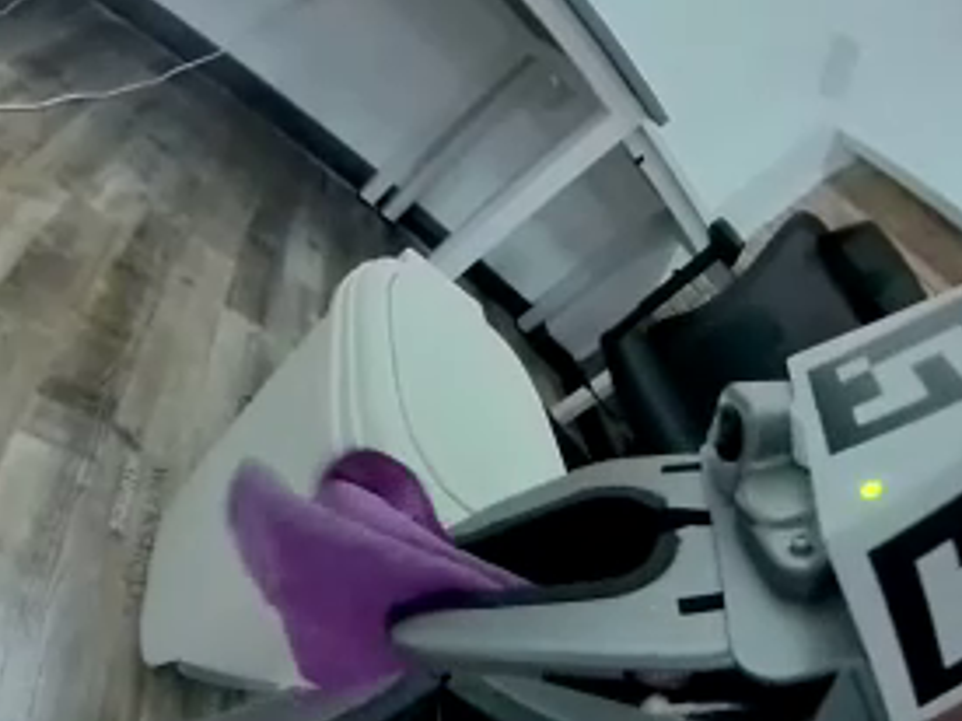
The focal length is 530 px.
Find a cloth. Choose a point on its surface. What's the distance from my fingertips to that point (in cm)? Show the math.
Where the fingertips would meet: at (472, 662), depth ≈ 11.0 cm
Cloth: at (344, 558), depth ≈ 16.3 cm
Forward = object depth - fingertip depth = 16.3 - 11.0 = 5.3 cm
Right of the fingertips ≈ -3.7 cm
Down from the fingertips ≈ -0.9 cm
Straight-line distance = √(forward² + right² + down²) = √(5.3² + (-3.7)² + (-0.9)²) = 6.5 cm
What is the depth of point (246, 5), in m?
1.19
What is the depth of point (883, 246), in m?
1.05
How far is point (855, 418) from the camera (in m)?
0.11
